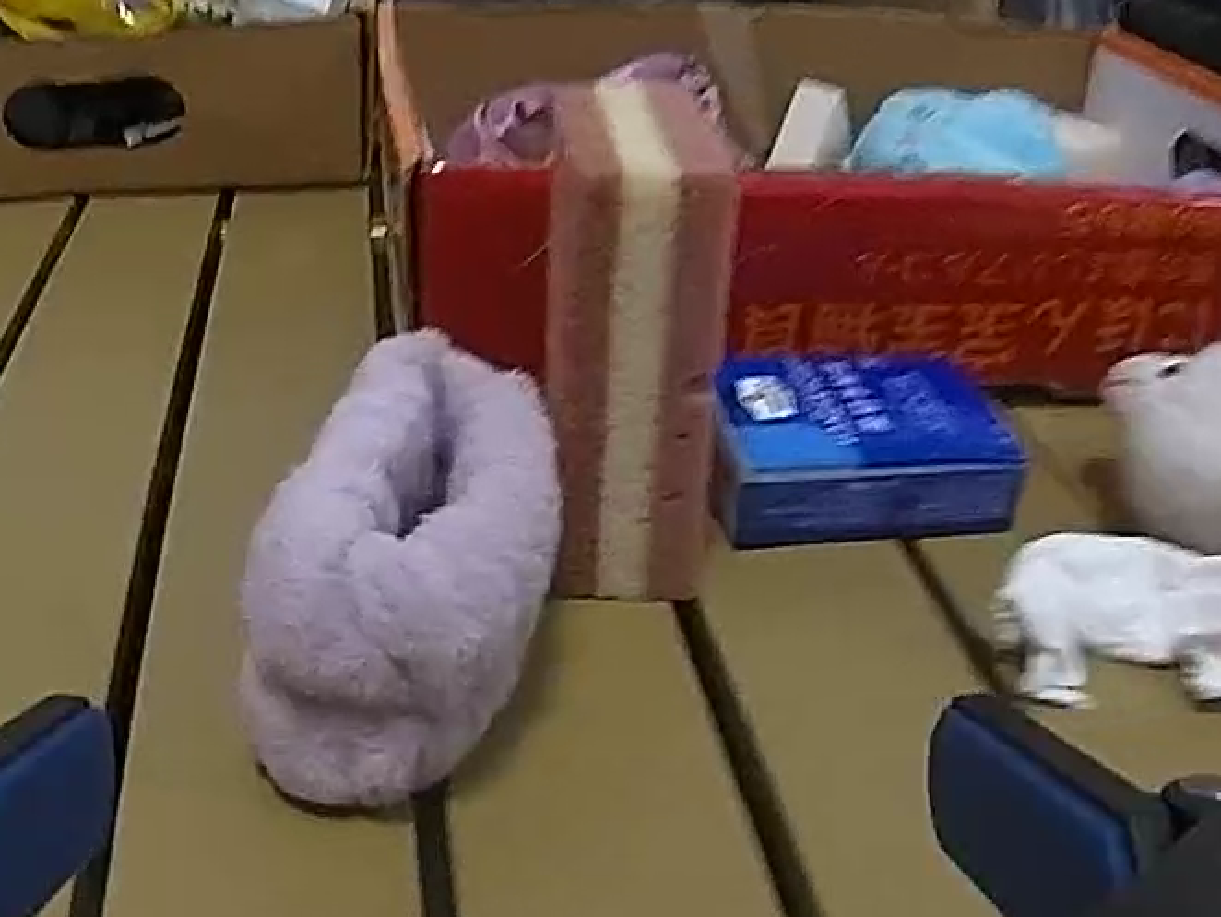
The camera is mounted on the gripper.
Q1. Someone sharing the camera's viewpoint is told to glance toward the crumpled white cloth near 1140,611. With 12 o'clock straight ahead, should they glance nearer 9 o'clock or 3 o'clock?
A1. 3 o'clock.

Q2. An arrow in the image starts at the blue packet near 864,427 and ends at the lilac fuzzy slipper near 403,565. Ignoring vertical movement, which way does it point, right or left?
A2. Left.

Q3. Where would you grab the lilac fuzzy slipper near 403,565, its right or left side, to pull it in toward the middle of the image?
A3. Right.

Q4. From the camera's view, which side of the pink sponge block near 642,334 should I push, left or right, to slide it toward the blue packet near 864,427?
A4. Left.

